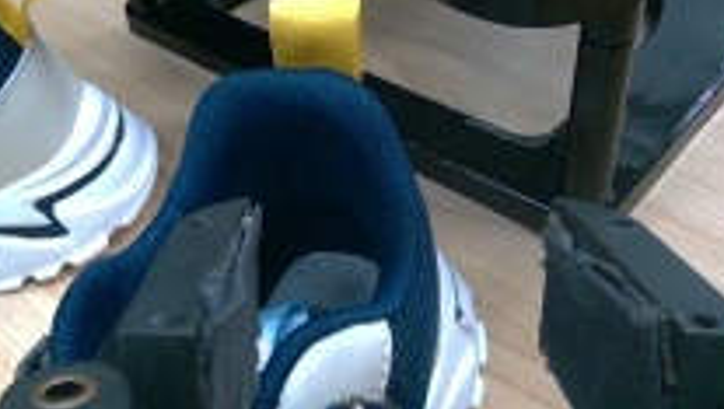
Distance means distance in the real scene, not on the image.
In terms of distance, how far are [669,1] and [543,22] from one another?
171 mm

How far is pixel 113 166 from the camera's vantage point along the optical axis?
0.893 ft

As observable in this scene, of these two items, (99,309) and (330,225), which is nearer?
(99,309)

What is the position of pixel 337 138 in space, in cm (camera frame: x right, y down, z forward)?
(-0.6, -1.4, 16.7)

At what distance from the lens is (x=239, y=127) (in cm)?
16.9

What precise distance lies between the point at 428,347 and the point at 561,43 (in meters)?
0.23

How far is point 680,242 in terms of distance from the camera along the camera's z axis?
0.26 m

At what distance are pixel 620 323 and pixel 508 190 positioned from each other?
19.3 centimetres

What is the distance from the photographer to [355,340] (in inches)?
5.21

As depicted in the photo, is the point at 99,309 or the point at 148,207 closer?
the point at 99,309

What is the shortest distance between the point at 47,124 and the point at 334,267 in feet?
0.38

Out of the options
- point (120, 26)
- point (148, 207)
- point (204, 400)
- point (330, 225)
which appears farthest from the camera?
point (120, 26)

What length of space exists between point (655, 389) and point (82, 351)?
88mm

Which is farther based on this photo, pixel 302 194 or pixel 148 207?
pixel 148 207

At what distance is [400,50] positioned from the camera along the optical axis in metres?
0.36

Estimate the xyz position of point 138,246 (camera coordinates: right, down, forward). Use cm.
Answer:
(-5.0, 0.9, 16.6)

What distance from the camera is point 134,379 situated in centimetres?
7.0

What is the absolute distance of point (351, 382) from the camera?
130 mm

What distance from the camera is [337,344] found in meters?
0.13

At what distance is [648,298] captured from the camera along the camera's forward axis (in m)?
0.08

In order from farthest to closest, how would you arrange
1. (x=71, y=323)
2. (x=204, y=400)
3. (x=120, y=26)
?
(x=120, y=26) > (x=71, y=323) > (x=204, y=400)

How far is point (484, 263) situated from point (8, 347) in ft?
0.53

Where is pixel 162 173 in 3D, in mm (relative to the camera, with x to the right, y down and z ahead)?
(-82, -13, 309)
